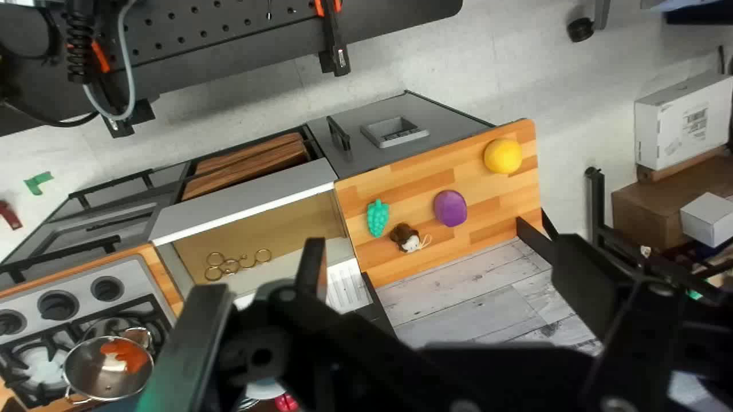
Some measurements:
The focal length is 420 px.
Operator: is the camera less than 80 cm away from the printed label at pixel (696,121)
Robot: No.
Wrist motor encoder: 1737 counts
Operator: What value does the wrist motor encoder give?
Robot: The wrist motor encoder reads 1737 counts.
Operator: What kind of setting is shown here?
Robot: It is a small mock kitchen with cabinets, a stove and a wooden countertop, set up in an indoor workspace.
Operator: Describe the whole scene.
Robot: A robot gripper is in front of a small kitchen setup with grey cabinets, a stove and a wooden countertop holding several small colourful objects. An open drawer contains some rings, and a metal pot stands on the stove. White and brown boxes are stacked off to the right.
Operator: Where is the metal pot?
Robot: On the stove
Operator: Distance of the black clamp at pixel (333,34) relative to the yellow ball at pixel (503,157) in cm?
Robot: 40.7
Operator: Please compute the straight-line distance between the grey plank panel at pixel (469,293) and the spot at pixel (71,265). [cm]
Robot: 71.0
